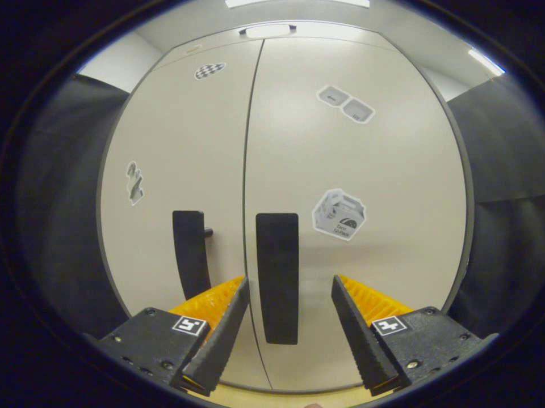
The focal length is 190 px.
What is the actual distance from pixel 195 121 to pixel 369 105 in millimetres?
194

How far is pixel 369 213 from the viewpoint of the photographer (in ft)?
0.481

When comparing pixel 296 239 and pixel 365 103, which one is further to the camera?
pixel 365 103

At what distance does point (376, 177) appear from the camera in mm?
147

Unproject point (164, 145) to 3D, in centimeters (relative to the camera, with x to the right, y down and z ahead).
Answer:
(-12.8, -7.8, 17.7)

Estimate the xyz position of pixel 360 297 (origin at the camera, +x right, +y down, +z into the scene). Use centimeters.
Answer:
(5.8, 7.2, 9.6)

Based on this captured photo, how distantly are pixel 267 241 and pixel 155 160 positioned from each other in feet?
0.558

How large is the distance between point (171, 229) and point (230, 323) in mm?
127

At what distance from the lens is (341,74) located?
156 millimetres

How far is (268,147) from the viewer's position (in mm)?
163

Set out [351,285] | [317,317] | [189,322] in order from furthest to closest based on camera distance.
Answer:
[317,317], [351,285], [189,322]

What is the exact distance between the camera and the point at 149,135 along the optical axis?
7.16 inches

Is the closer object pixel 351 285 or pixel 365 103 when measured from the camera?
pixel 351 285

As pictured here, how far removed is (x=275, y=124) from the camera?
0.535 ft

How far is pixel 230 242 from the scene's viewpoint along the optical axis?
6.52 inches

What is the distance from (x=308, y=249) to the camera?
6.06 inches

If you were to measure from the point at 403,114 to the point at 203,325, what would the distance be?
0.270 metres

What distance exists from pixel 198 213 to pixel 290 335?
144mm

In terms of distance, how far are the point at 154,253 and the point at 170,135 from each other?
0.156 meters

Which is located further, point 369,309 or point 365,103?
point 365,103

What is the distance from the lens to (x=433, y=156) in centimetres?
13.5

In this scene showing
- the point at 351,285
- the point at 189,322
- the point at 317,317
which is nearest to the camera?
the point at 189,322

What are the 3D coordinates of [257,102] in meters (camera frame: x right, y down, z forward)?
(-0.019, -0.124, 0.168)
